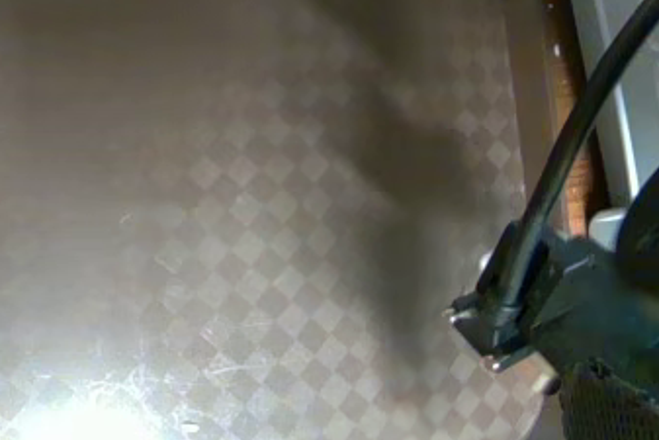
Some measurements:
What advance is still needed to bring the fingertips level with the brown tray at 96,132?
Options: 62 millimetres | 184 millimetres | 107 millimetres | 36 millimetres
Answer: 184 millimetres
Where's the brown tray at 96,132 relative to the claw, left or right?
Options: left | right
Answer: left
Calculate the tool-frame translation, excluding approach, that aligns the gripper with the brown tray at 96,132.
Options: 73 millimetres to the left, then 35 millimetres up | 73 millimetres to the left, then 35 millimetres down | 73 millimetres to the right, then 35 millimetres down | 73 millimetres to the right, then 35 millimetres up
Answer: 73 millimetres to the left, then 35 millimetres down
